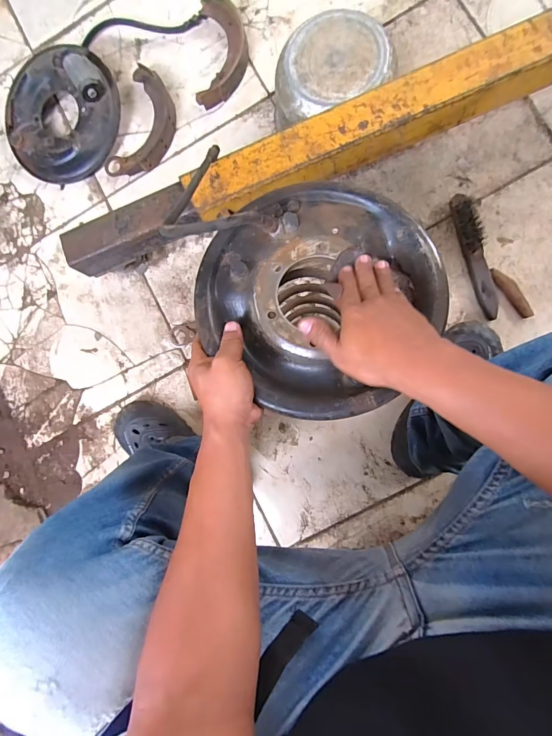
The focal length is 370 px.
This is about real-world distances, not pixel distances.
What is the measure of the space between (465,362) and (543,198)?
60.2 centimetres

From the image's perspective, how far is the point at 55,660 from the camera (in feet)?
0.847

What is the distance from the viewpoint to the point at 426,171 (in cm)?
70.0

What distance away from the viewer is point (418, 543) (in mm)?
355

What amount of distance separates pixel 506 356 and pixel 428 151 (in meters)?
0.478

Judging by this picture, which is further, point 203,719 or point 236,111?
point 236,111

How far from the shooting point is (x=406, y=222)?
411 millimetres

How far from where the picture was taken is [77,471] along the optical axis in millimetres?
769

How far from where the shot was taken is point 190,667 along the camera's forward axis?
0.818 feet

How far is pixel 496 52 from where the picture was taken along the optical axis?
0.527 meters

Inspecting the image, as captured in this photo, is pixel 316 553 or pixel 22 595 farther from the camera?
pixel 316 553

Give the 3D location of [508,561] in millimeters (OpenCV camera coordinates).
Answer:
(188, 157, 301)

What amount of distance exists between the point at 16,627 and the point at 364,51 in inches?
32.82

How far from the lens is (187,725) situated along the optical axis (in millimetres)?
229

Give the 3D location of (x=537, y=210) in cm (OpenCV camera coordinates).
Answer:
(47.3, -28.4, 67.1)

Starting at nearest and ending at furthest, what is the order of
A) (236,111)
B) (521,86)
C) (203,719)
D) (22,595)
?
1. (203,719)
2. (22,595)
3. (521,86)
4. (236,111)

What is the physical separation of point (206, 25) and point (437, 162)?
1.822 feet

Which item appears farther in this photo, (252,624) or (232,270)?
(232,270)

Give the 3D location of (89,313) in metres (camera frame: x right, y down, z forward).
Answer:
(-0.391, -0.114, 0.778)

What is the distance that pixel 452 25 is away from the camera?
703 mm

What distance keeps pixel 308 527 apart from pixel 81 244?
63.3 centimetres

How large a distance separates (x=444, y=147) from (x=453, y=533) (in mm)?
687

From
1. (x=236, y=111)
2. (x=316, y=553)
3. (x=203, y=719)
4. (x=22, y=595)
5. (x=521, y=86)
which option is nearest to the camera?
(x=203, y=719)
